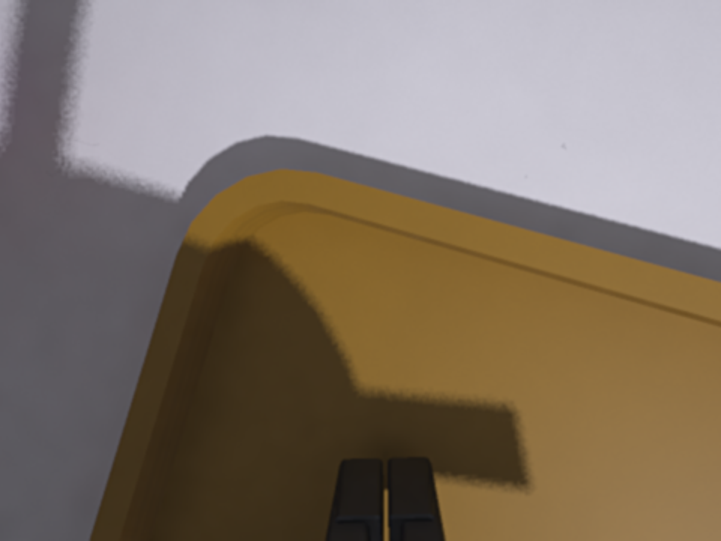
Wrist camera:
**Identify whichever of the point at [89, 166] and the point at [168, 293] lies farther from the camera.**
The point at [89, 166].

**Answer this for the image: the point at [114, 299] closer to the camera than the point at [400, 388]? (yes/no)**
No.

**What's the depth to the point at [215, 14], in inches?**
6.1 in.

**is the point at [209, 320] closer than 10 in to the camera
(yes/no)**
Yes.

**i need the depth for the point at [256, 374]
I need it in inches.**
5.6 in.

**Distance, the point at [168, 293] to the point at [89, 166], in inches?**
2.2 in.

